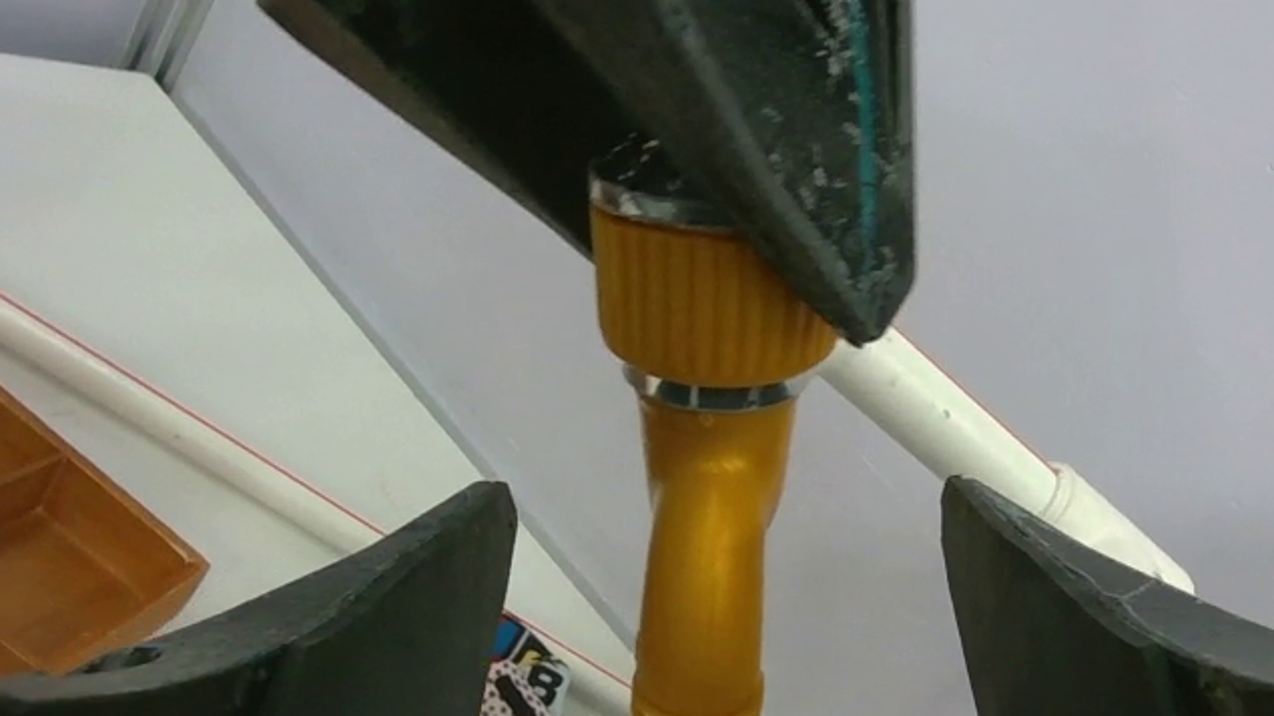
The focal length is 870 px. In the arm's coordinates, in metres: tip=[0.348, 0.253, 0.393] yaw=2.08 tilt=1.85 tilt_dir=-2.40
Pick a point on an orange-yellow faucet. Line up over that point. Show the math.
Orange-yellow faucet: pixel (717, 339)
Spot straight below the gripper: below the picture
Offset right in the picture: about -0.024 m
Offset up in the picture: about -0.016 m, after correcting for the viewing angle (in raw pixels, the point is above the landing spot)
Picture right, in the arm's axes = (cos(yaw), sin(yaw)) = (cos(2.08), sin(2.08)) = (-0.487, 0.873)
Picture up, in the arm's axes = (-sin(yaw), cos(yaw)) = (-0.873, -0.487)
Move = offset right * picture right + offset up * picture up = -0.024 * (-0.487, 0.873) + (-0.016) * (-0.873, -0.487) = (0.026, -0.013) m
New position = tip + move = (0.348, 0.253) + (0.026, -0.013) = (0.374, 0.240) m
Distance to move = sqrt(0.026^2 + (-0.013)^2) = 0.029 m
Lined up before the move (within 0.02 m)? 0.029 >= 0.02, so no
